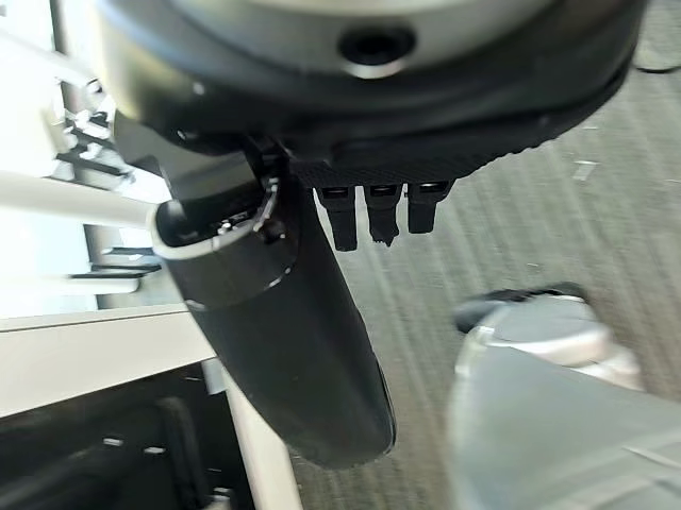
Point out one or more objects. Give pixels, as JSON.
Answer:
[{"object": "floor", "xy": [553, 213]}]

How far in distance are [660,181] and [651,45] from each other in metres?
0.219

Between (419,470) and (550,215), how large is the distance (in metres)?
0.511

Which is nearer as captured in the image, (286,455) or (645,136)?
(645,136)

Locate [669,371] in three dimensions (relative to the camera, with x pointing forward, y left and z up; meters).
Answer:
(0.467, -0.488, -0.154)

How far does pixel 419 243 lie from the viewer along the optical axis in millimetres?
608

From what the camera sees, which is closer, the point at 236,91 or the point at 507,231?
the point at 236,91

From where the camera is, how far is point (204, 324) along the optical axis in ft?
0.242

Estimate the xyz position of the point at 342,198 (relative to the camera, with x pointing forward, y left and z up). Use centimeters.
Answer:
(12.8, -0.1, 2.7)

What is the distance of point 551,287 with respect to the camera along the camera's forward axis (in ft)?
1.770

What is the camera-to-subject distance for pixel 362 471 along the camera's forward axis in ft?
2.099

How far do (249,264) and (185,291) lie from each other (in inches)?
0.63

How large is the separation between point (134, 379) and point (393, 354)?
16.89 inches

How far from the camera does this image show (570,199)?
21.08 inches

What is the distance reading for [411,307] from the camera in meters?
0.611

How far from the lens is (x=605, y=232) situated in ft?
1.688

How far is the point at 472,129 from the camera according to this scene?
5.2 cm

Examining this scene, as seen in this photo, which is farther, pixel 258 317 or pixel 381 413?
pixel 381 413
